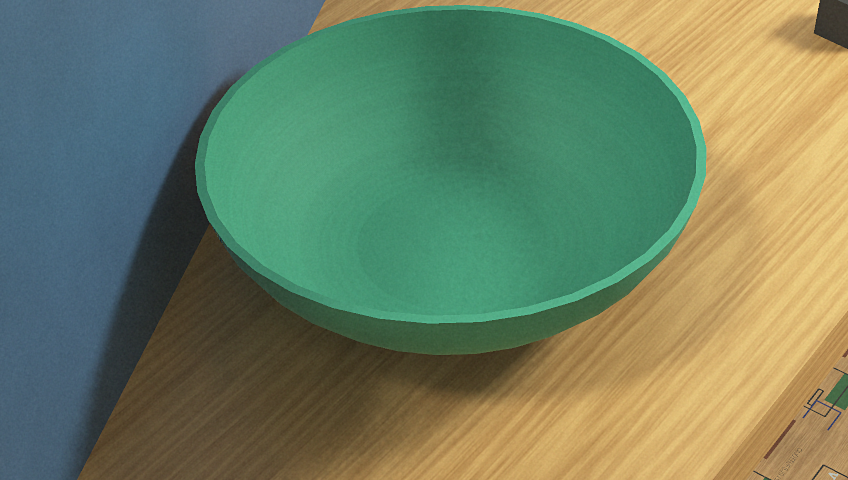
### does the bowl at (451,176) sit further than 98 centimetres away from the lens
Write 1 for yes and 0 for no.
0

### Let me know the depth of the spot at (819,277). Answer in centimeters. Number only.
44.2

### The spot at (86,204) is less than 20 centimetres from camera, true? Write 1 for yes and 0 for no.
0

### depth of the spot at (488,281)
Answer in centimeters. Number only.
44.1

